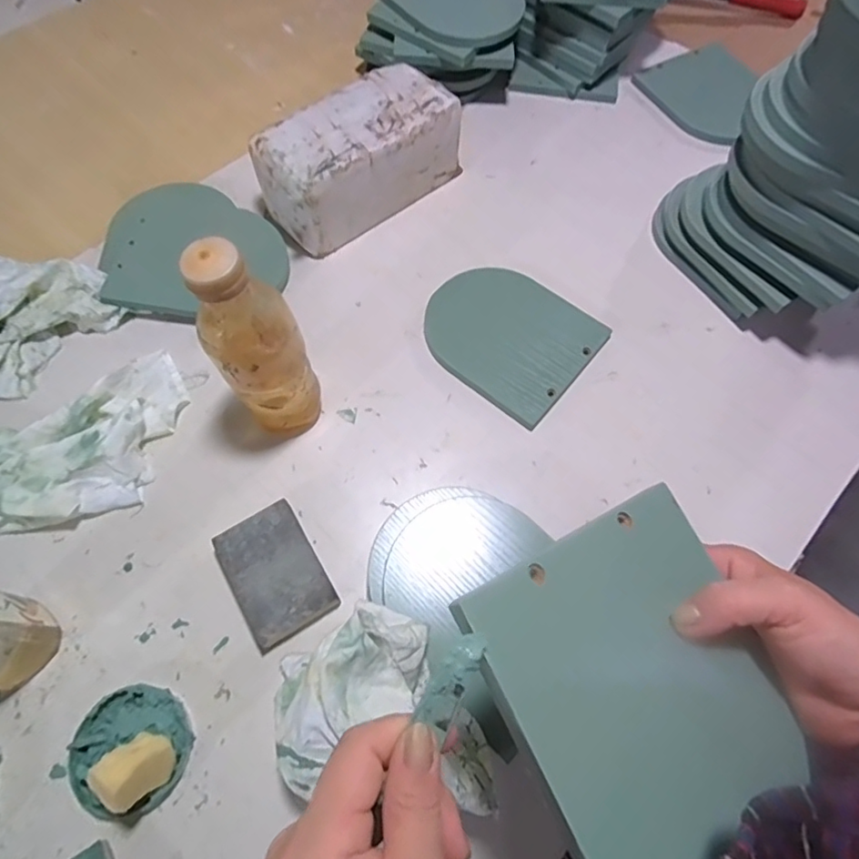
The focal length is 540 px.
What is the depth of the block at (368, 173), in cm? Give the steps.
Edges: (266, 209), (460, 102)
Actual size ~ 24.4 cm
Apparent size = sqrt((460 - 266)**2 + (209 - 102)**2) = 222 px
Depth = focal length * actual size / apparent size = 540 * 24.4 / 222 = 59.4 cm
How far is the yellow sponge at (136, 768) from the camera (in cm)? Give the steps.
Edges: (96, 797), (171, 741)
Actual size ~ 6.3 cm
Apparent size = sqrt((171 - 96)**2 + (797 - 741)**2) = 94 px
Depth = focal length * actual size / apparent size = 540 * 6.3 / 94 = 36.2 cm
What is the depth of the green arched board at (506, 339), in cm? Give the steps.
Edges: (440, 286), (572, 382)
Actual size ~ 16.9 cm
Apparent size = sqrt((572 - 440)**2 + (382 - 286)**2) = 163 px
Depth = focal length * actual size / apparent size = 540 * 16.9 / 163 = 56.0 cm
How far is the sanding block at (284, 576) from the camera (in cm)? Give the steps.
Edges: (245, 519), (303, 630)
Actual size ~ 10.3 cm
Apparent size = sqrt((303 - 245)**2 + (630 - 519)**2) = 125 px
Depth = focal length * actual size / apparent size = 540 * 10.3 / 125 = 44.5 cm
